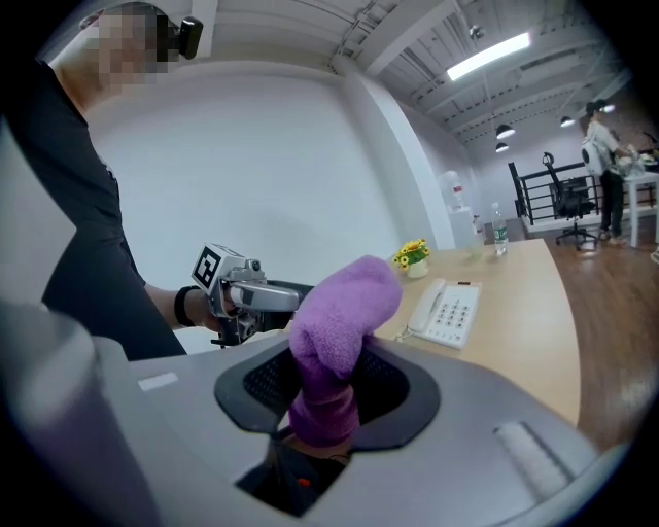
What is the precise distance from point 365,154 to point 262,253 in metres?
1.215

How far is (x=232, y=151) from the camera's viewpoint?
715 millimetres

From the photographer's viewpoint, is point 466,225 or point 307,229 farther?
point 466,225

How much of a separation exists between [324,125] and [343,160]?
36.0cm

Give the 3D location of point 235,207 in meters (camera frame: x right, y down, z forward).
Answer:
(-0.503, -0.276, 0.727)

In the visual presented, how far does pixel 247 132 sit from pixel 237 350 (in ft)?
3.935

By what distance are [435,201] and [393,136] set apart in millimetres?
709

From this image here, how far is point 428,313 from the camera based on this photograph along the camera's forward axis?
1.221 feet

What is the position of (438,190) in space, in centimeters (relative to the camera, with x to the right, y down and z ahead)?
(112.6, -72.0, 136.4)

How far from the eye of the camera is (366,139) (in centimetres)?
126.1

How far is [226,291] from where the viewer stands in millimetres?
186

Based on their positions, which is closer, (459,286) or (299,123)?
(459,286)

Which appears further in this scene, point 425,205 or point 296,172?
point 425,205

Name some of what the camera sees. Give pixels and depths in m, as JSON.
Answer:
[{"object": "cloth", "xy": [345, 299], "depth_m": 0.088}]

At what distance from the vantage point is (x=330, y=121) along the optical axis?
42.35 inches

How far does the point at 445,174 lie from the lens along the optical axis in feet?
4.816

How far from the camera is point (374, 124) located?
1.126 metres

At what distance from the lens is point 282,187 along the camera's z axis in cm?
86.1
